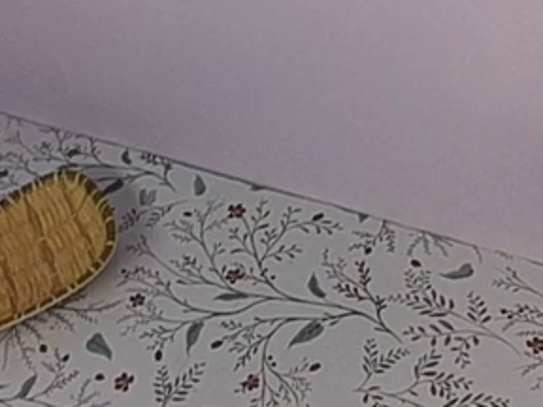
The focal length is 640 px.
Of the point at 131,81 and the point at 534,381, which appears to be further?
the point at 131,81

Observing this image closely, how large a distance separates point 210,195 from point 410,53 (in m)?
0.274

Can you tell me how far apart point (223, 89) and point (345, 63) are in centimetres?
13.4

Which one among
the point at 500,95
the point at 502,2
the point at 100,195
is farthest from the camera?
the point at 100,195

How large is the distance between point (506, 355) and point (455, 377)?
4.4cm

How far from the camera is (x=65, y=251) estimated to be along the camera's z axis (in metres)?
0.609

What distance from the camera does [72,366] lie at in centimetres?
52.5

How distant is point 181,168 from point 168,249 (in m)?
0.106

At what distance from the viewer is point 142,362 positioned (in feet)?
1.684

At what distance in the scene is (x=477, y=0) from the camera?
0.366 m

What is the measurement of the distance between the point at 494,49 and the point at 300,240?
10.01 inches

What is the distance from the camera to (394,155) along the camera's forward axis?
502 millimetres

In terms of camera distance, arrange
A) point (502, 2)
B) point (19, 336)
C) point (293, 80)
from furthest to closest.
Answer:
point (19, 336) → point (293, 80) → point (502, 2)

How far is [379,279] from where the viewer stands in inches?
20.56

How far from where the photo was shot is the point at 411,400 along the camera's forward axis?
44.5 cm

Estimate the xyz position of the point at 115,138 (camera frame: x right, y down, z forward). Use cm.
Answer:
(-17.7, -7.3, 71.3)

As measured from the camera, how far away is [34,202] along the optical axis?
639 mm

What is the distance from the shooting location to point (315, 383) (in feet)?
1.547

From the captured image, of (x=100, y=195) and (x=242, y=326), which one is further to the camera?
(x=100, y=195)

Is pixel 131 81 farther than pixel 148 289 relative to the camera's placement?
Yes

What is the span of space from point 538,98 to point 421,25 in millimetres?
91

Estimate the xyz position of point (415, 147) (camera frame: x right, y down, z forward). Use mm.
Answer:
(111, -43, 484)

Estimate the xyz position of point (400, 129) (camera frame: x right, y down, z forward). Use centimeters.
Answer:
(9.8, -5.7, 48.0)
